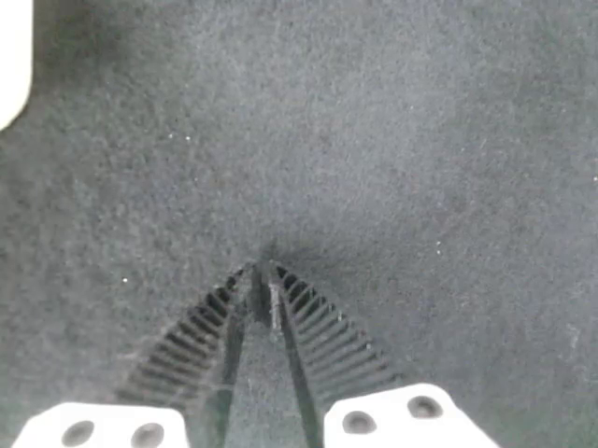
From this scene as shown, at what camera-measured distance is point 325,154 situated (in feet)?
0.404

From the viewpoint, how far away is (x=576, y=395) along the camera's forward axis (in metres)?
0.138

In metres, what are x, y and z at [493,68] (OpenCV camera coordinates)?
(0.059, -0.044, 0.125)

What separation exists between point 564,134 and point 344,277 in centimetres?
8.0

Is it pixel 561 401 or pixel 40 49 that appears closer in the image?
pixel 40 49

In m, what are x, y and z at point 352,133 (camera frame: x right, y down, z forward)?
(0.017, -0.024, 0.123)

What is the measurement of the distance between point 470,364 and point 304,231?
0.223 ft

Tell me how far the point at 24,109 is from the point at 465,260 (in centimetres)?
13.3

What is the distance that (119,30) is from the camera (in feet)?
0.379

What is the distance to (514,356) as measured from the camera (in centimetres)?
13.5

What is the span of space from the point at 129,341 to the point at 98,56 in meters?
0.080

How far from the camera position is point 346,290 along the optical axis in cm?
12.8

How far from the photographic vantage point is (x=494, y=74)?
125 mm

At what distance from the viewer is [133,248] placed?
0.121m

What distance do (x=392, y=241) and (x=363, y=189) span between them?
0.018 meters

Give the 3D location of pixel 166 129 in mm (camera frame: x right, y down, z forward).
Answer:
(-35, -25, 119)

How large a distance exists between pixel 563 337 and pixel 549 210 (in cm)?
4.1

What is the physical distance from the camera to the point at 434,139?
0.126 metres

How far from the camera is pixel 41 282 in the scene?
0.119 metres
